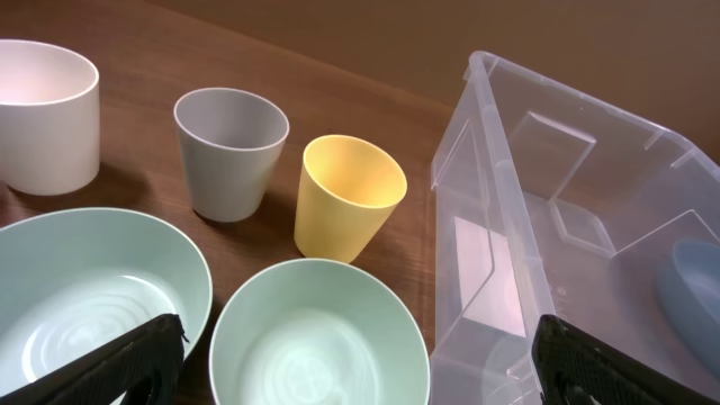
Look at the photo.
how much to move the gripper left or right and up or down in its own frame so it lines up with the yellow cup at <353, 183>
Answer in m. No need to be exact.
Go 0.01 metres left and 0.05 metres down.

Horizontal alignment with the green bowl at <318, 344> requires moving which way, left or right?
My answer: left.

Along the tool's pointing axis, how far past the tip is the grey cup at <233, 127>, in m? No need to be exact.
Around 0.22 metres forward.

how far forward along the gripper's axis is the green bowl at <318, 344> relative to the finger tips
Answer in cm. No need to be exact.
About 11 centimetres along the axis.

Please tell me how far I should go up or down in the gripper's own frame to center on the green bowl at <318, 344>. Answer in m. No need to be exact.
Shift 0.12 metres down.

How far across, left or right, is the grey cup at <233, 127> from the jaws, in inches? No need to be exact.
4 inches left or so.

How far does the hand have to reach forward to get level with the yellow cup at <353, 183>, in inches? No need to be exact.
8 inches or so.

